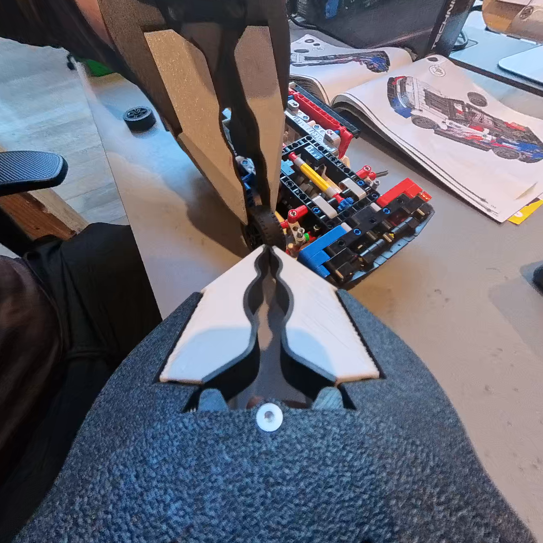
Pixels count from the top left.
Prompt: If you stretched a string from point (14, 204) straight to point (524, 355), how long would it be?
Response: Around 119.6 centimetres.

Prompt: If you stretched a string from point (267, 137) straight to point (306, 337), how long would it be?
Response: Around 12.3 centimetres.

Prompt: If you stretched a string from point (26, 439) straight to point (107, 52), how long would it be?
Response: Around 35.5 centimetres.

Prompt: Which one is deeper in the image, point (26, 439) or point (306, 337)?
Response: Point (26, 439).

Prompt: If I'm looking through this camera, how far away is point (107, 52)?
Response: Around 17.4 centimetres.

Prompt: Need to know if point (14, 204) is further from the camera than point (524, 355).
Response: Yes.

